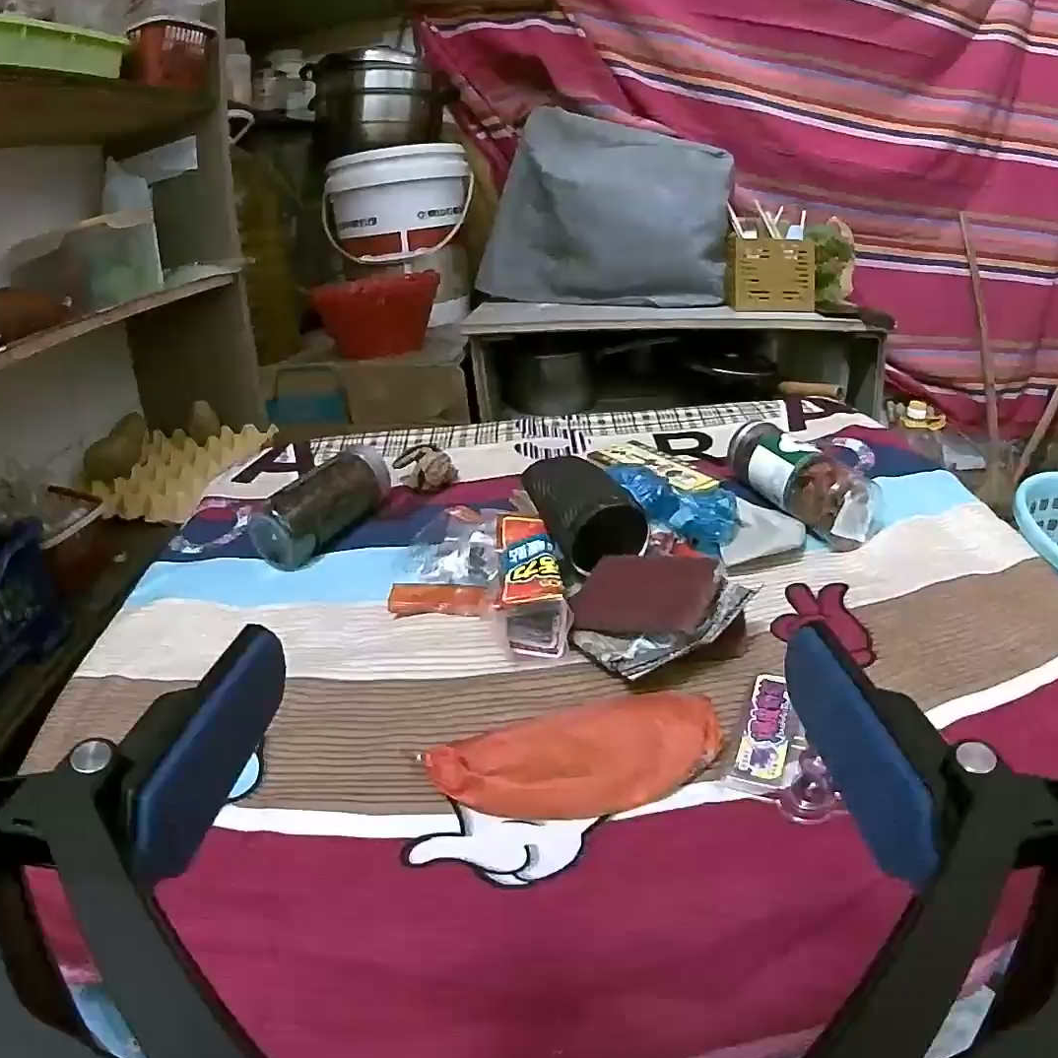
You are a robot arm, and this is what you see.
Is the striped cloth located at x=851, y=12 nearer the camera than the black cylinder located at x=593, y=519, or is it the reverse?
black cylinder
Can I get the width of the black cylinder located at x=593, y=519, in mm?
54
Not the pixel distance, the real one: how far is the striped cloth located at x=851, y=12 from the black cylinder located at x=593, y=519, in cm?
141
